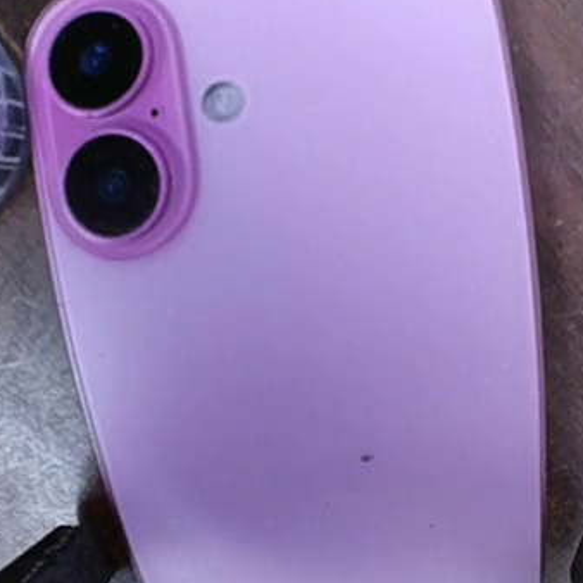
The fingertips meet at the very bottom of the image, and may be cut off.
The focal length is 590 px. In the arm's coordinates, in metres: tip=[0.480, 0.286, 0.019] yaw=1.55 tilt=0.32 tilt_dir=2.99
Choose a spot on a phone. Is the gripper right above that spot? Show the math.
Phone: pixel (278, 142)
Where the gripper would land: (337, 576)
Offset right in the image ≈ -0.006 m
Offset up in the image ≈ 0.072 m
Image right, in the arm's axes = (cos(yaw), sin(yaw)) = (cos(1.55), sin(1.55)) = (0.021, 1.000)
Image up, in the arm's axes = (-sin(yaw), cos(yaw)) = (-1.000, 0.021)
Move = offset right × image right + offset up × image up = -0.006 × (0.021, 1.000) + 0.072 × (-1.000, 0.021) = (-0.072, -0.004) m
Target = tip + move = (0.480, 0.286) + (-0.072, -0.004) = (0.408, 0.282) m
Length of the move = √((-0.072)² + (-0.004)²) = 0.072 m
Lined up (within 0.02 m)? 0.072 ≥ 0.02, so no
